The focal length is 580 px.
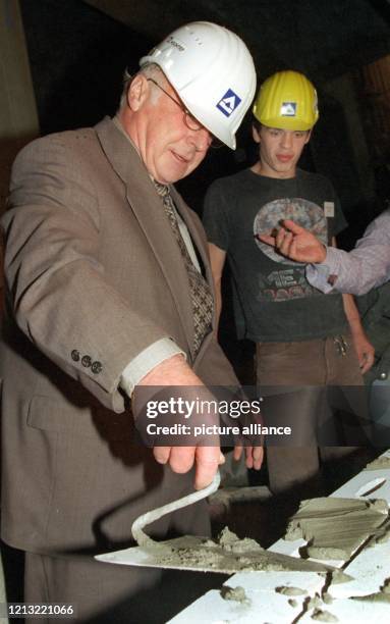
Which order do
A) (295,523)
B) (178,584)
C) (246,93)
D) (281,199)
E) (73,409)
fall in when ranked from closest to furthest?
(295,523) < (73,409) < (246,93) < (178,584) < (281,199)

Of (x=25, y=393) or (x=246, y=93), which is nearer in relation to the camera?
(x=25, y=393)

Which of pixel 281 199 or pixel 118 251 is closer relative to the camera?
pixel 118 251

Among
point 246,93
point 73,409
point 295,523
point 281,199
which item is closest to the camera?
point 295,523

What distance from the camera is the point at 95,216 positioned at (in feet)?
4.06

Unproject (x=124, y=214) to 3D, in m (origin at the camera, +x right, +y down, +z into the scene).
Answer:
(-0.16, -0.22, 1.31)

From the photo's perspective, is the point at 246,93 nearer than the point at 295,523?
No

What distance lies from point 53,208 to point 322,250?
1295 millimetres

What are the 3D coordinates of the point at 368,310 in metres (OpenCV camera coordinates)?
(0.75, -0.01, 2.52)

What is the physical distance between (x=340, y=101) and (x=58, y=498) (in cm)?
507

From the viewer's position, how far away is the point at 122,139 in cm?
142

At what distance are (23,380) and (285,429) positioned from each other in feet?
5.11

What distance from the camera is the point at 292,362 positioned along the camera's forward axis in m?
2.52

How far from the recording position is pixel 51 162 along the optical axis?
47.6 inches

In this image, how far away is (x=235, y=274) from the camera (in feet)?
8.48

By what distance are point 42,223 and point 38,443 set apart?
52 centimetres

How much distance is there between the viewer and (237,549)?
0.98 m

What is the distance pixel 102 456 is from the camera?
1316mm

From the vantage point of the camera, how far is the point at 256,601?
33.2 inches

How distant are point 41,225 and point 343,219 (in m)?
1.94

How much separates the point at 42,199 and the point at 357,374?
1.86 m

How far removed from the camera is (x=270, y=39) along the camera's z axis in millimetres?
4590

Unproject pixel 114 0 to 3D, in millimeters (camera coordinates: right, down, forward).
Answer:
(-539, -2085, 3877)
